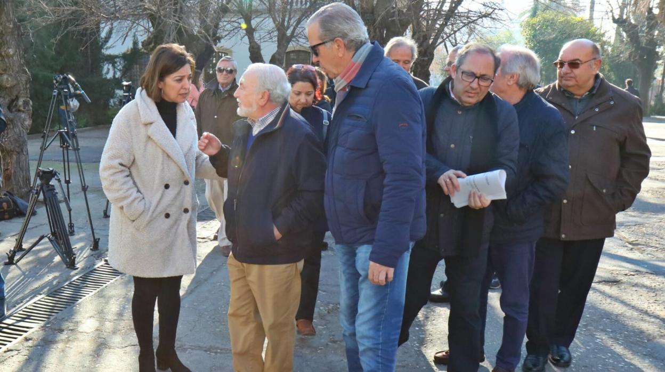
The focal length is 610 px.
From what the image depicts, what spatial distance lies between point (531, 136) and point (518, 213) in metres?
0.44

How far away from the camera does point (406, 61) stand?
16.3ft

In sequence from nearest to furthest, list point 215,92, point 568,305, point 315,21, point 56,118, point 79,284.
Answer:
point 315,21
point 568,305
point 79,284
point 215,92
point 56,118

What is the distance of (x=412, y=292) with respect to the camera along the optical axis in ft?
10.7

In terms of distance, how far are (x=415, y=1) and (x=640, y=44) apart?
31.8 metres

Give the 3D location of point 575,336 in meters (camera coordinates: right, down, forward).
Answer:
(1.67, 1.03, 4.19)

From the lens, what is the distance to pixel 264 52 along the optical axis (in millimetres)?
25469

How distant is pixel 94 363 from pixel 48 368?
0.25m

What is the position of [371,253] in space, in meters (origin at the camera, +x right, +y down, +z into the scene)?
(0.16, 0.28, 2.57)

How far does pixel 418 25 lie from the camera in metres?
10.5

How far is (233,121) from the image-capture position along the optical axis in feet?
20.1

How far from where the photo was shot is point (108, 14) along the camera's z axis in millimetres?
11375

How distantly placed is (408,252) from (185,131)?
4.65 feet

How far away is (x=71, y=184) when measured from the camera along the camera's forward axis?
9.73 metres

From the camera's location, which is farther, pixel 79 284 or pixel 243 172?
pixel 79 284

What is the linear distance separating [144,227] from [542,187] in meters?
2.12

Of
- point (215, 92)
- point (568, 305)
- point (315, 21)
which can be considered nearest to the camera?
point (315, 21)

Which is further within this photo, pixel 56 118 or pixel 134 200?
pixel 56 118

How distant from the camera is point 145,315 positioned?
132 inches

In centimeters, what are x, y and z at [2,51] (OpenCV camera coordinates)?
(-409, -167, 759)

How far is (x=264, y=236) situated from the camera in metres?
2.91

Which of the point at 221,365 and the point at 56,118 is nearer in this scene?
the point at 221,365

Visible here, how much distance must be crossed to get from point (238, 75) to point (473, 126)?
22699mm
